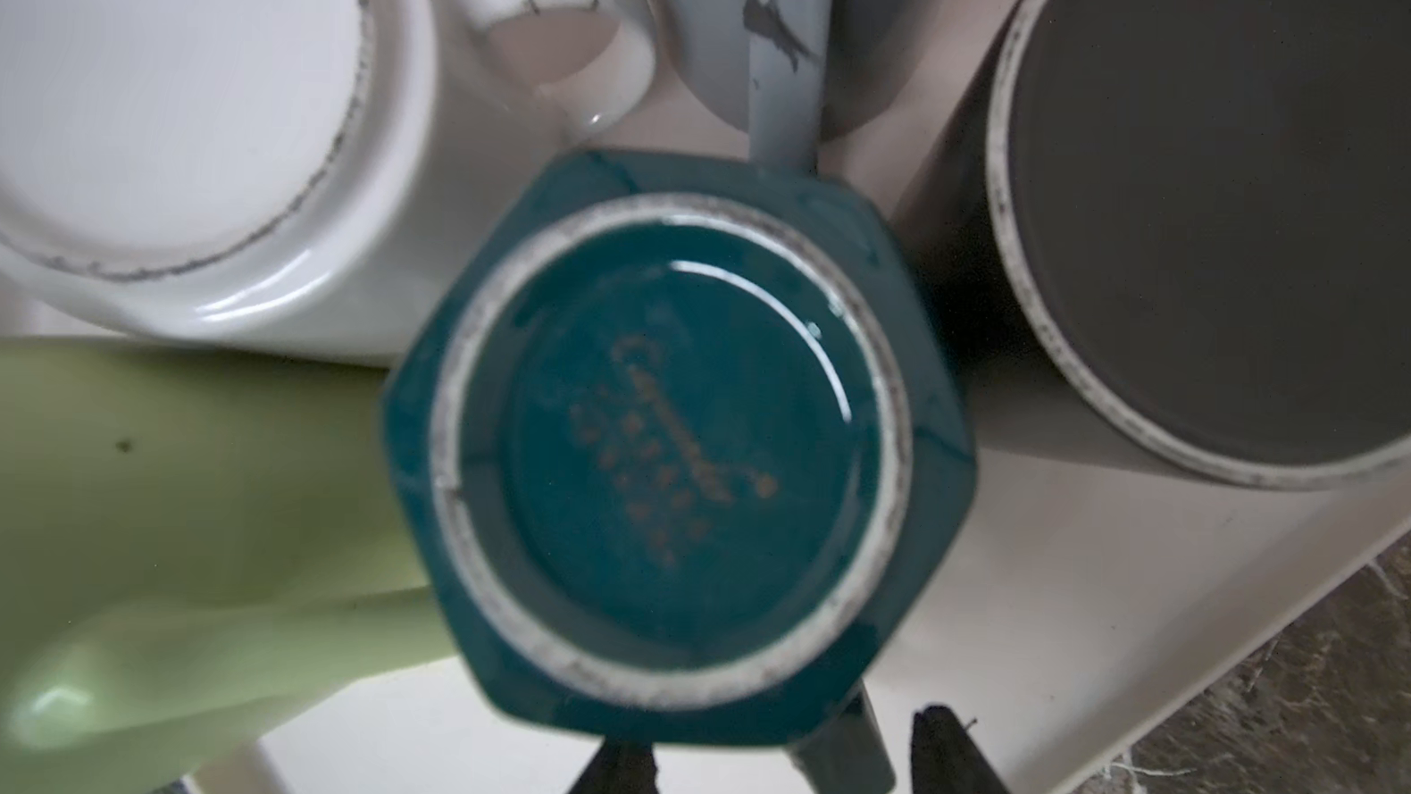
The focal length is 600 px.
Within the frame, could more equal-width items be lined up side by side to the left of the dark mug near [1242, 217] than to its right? yes
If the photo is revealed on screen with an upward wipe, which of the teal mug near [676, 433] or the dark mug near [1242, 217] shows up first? the teal mug
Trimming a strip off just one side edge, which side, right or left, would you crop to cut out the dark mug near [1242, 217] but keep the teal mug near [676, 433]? right
